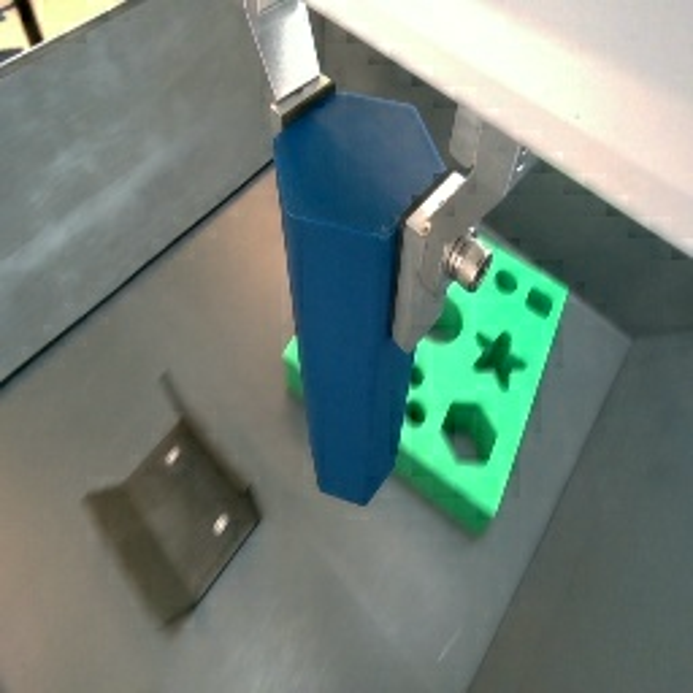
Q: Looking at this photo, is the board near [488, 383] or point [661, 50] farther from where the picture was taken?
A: the board near [488, 383]
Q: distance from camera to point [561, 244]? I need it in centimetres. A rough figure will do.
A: 52 cm
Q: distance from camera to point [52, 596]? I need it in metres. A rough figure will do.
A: 0.38 m
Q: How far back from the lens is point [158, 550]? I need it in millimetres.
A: 384 mm
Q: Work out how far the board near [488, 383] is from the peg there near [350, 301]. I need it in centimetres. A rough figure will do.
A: 33 cm
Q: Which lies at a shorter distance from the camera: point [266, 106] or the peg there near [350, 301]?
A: the peg there near [350, 301]
